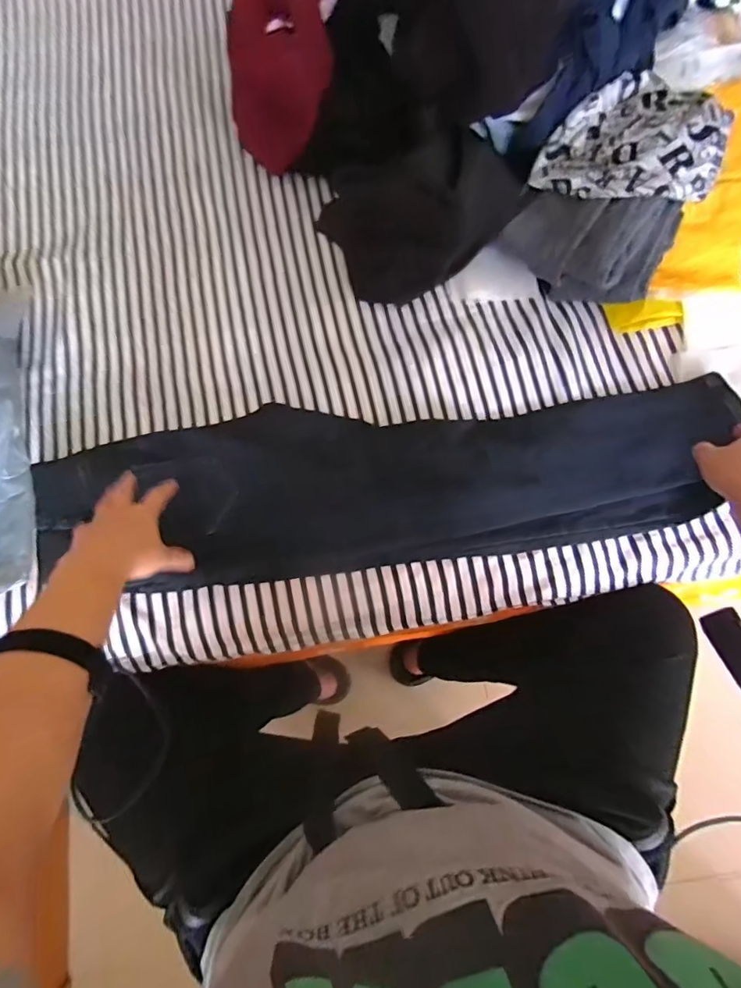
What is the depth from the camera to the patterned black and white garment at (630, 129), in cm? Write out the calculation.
Edge pixels: (538, 152), (726, 152)
Real size across the view ≈ 24.8 cm
Size in pixels = 726 - 538 = 188 px
Focal length ≈ 470 px
Depth = focal length × real size / size in pixels = 470 × 24.8 / 188 = 62.0 cm
